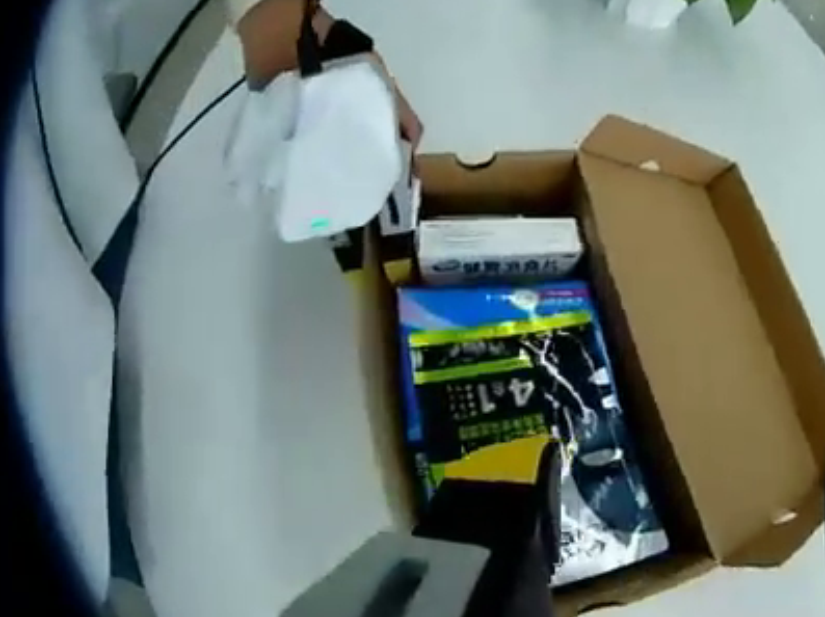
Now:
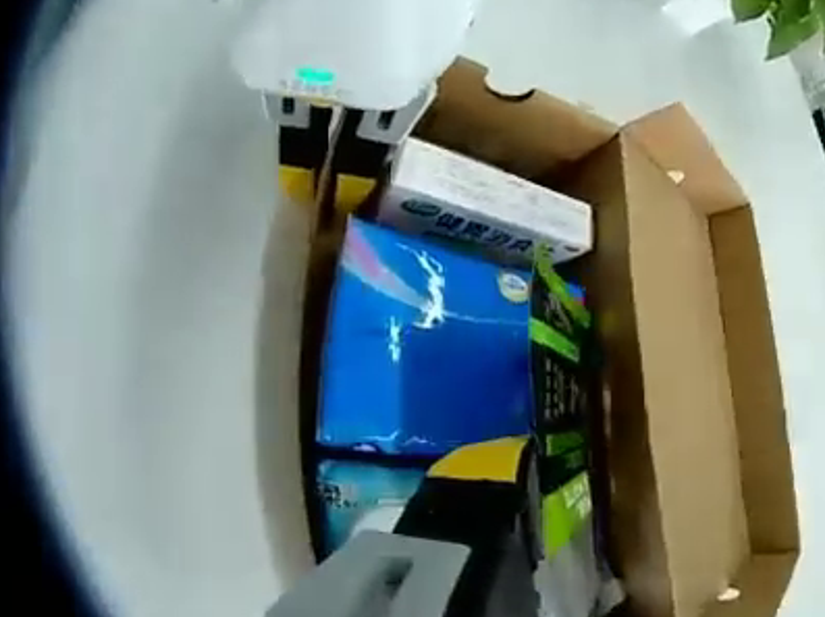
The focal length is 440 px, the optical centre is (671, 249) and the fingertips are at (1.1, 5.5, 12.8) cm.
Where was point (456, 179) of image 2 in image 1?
[460, 238]
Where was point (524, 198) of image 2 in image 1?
[517, 232]
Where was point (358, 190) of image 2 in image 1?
[401, 269]
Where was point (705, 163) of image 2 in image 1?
[668, 147]
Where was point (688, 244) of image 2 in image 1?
[683, 217]
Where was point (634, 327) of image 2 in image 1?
[620, 306]
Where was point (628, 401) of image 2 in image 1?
[635, 369]
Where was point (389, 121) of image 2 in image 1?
[397, 219]
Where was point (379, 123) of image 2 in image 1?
[392, 222]
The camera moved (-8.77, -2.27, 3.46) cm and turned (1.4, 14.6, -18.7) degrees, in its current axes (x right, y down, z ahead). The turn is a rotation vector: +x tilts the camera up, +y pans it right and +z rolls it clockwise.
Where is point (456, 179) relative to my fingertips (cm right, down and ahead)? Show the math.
Match in image 1: (460, 238)
Lens distortion: significant, but it mostly cancels in the depth
With the camera's turn undone = (460, 238) rotated by (-1.4, -14.6, 18.7) degrees = (319, 149)
Shift in x = 319 - 456 = -137 px
Pixels from centre = 319 - 671 = -352 px
Depth = (focal length * move right - pixels from centre * move ahead) / shift = (440 * (-8.77) - (-352) * 3.46) / (-137) = (-3858.8 - (-1217.92)) / (-137) = -2640.88 / (-137) = 19.3 cm
Right of the camera: about -10.4 cm
Down from the camera: about -3.4 cm
From the fingertips = (right, down, depth) - fingertips = (-10.4, -3.4, 19.3) - (1.1, 5.5, 12.8) = (-11.5, -8.9, 6.5) cm
Would the fingertips close on that exact spot? no
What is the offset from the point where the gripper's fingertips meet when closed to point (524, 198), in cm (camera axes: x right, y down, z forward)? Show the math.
Match in image 1: (517, 232)
Lens distortion: small
With the camera's turn undone = (517, 232) rotated by (-1.4, -14.6, 18.7) degrees = (393, 167)
Shift in x = 393 - 524 = -131 px
Pixels from centre = 393 - 671 = -278 px
Depth = (focal length * move right - pixels from centre * move ahead) / shift = (440 * (-8.77) - (-278) * 3.46) / (-131) = (-3858.8 - (-961.88)) / (-131) = -2896.92 / (-131) = 22.1 cm
Right of the camera: about -7.7 cm
Down from the camera: about -2.7 cm
From the fingertips = (right, down, depth) - fingertips = (-7.7, -2.7, 22.1) - (1.1, 5.5, 12.8) = (-8.8, -8.2, 9.3) cm
Would the fingertips close on that exact spot? no
